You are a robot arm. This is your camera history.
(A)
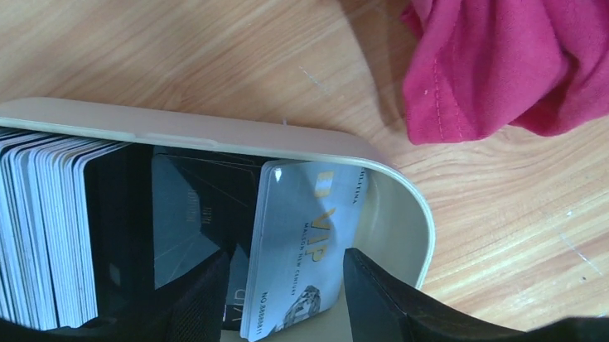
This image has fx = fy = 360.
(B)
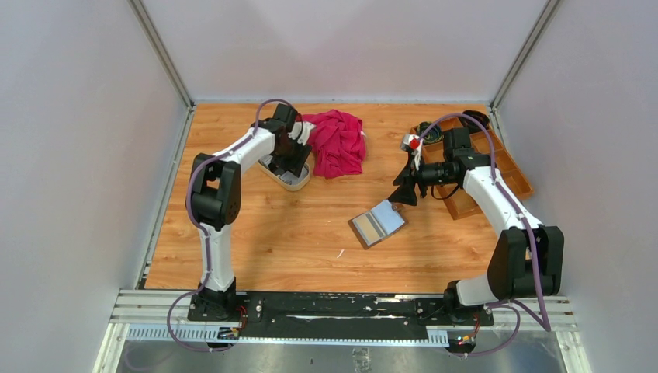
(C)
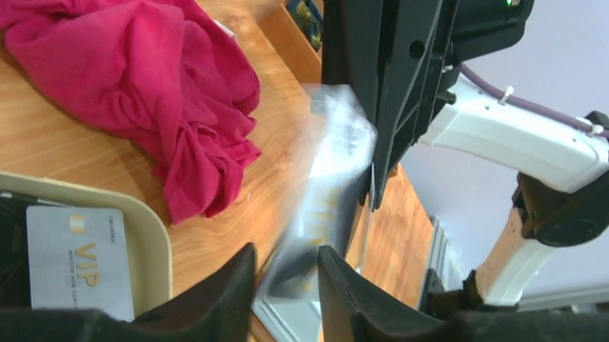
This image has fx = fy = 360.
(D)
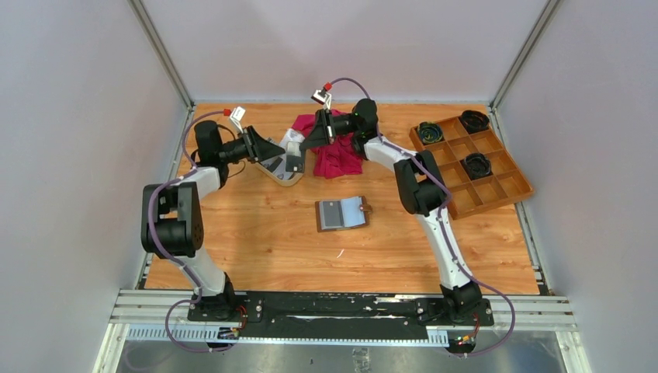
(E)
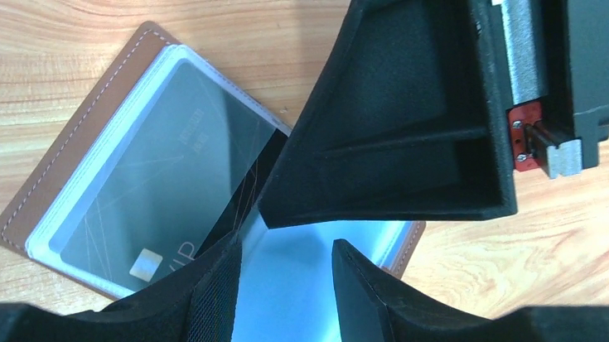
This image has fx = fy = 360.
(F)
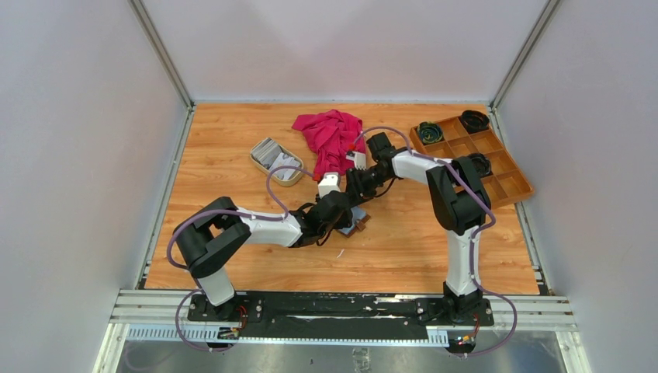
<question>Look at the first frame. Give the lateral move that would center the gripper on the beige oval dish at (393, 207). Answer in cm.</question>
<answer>Estimate: 5 cm right.</answer>
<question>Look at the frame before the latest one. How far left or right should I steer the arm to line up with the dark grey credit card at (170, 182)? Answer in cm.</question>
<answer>Approximately 4 cm left.</answer>
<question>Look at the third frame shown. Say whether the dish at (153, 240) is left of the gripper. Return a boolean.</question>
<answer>true</answer>
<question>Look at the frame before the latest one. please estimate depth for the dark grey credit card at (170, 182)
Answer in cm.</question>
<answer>It's roughly 14 cm from the lens.</answer>
